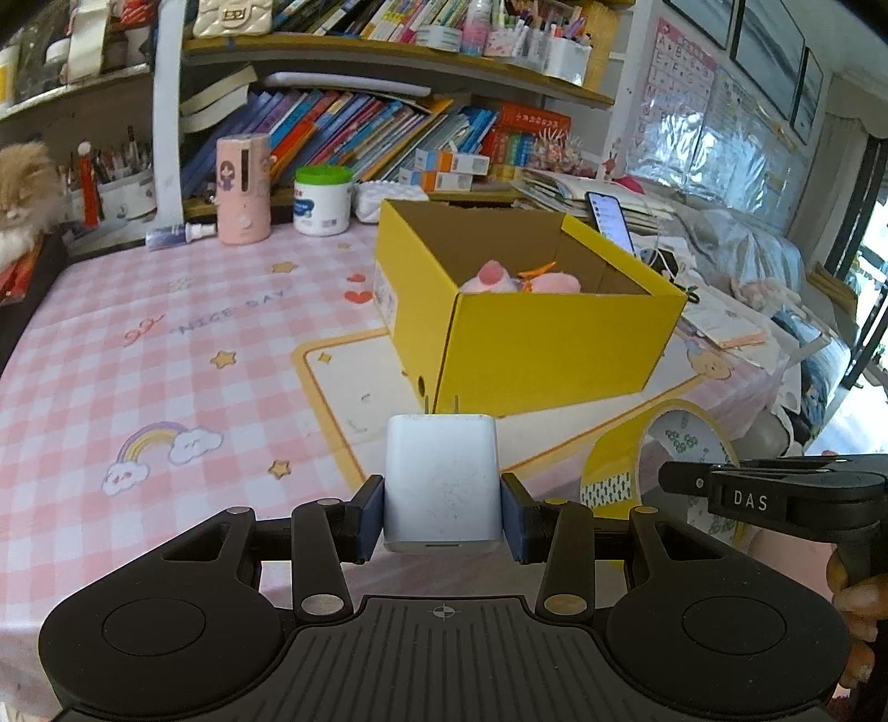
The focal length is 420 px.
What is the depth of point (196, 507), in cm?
23.4
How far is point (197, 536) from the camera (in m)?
0.077
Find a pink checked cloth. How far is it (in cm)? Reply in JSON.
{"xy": [139, 361], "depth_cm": 32.8}
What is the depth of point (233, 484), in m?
0.255
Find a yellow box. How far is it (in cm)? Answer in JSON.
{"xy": [550, 345], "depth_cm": 31.3}
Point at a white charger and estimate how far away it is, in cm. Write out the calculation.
Location: (442, 484)
Endpoints: (385, 484), (500, 481)
Size in the image = √((500 - 385)² + (484 - 481)²) = 115 px
Actual size ≈ 3.9 cm
Distance from the camera = focal length × actual size / size in the image = 420 × 3.9 / 115 = 14.2 cm
